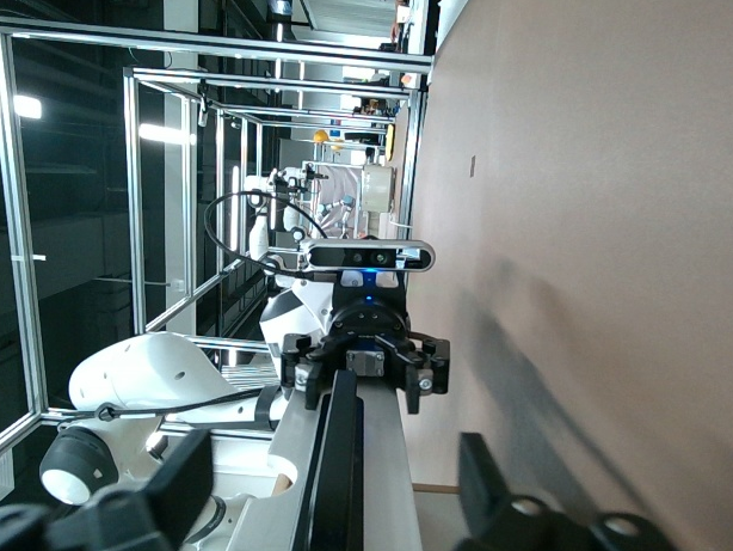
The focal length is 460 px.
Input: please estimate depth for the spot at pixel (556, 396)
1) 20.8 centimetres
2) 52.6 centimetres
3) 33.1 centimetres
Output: 3
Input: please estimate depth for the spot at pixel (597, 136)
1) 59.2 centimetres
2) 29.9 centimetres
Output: 2
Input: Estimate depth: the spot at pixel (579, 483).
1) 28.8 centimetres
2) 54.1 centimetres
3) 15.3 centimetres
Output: 1
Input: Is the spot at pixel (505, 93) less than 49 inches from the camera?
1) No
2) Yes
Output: 2
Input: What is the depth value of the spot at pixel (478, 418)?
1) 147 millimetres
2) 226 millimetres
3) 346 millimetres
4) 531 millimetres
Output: 4
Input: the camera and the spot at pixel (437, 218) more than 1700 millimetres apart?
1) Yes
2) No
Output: 2
